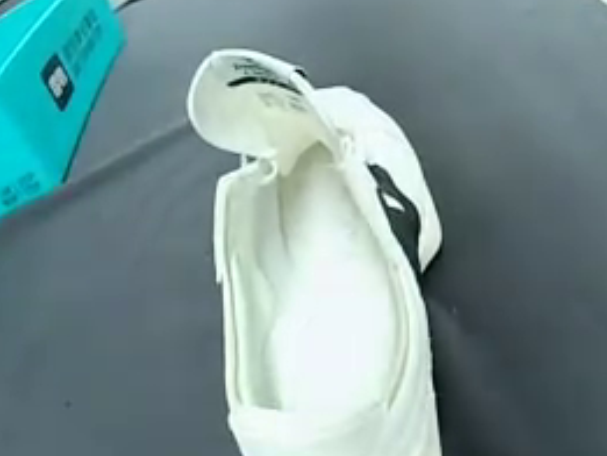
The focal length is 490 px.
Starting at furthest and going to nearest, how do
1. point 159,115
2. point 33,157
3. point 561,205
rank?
point 159,115 > point 33,157 > point 561,205

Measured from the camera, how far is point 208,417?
0.262 meters

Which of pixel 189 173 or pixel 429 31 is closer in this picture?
pixel 189 173

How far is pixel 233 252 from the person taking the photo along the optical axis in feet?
0.699

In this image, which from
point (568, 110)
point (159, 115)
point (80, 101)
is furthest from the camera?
point (80, 101)

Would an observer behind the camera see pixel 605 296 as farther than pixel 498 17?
No

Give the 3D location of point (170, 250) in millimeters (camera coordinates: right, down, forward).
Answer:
(-98, 13, 356)

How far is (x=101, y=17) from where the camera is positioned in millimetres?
614

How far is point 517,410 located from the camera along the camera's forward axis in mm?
222

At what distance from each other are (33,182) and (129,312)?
219 mm

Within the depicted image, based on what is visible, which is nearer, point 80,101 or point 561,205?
point 561,205

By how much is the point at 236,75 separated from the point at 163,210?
0.691 feet

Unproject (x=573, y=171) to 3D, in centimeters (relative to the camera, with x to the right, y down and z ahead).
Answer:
(19.4, -5.1, 32.6)

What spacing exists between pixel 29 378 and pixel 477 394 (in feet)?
1.024

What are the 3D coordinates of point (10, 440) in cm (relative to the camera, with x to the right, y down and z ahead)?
(-22.1, 13.0, 28.5)

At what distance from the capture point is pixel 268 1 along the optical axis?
651 millimetres

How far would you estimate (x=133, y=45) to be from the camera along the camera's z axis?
66.4cm

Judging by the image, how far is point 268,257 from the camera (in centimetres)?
22.6

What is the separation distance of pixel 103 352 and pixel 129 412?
5.3 cm

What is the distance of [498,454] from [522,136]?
25.3cm

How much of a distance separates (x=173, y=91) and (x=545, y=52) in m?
0.390

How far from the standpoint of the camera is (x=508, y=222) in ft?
0.998

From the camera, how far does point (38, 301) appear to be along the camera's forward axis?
1.189 ft
